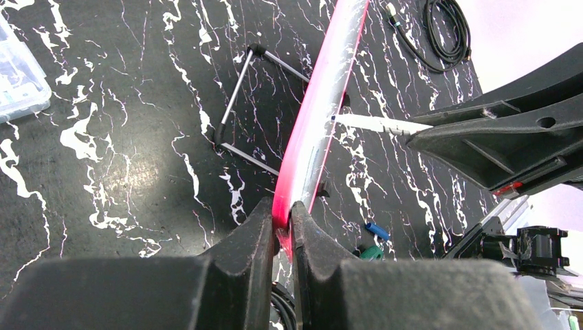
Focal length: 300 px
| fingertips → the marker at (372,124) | 0.096 m |
